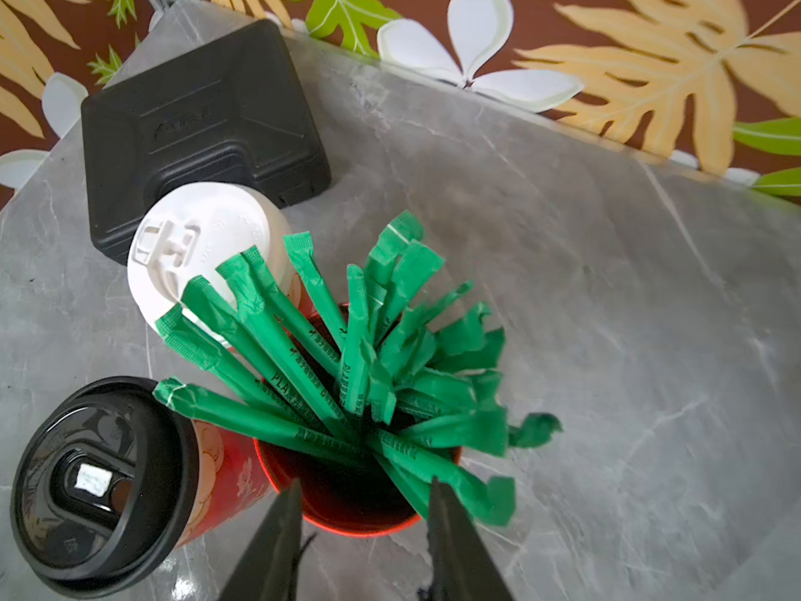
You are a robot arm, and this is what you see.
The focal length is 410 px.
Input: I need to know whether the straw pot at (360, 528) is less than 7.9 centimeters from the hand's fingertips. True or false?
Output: False
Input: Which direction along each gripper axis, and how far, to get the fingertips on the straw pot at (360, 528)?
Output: Right: 0.2 centimeters / down: 9.1 centimeters / forward: 5.7 centimeters
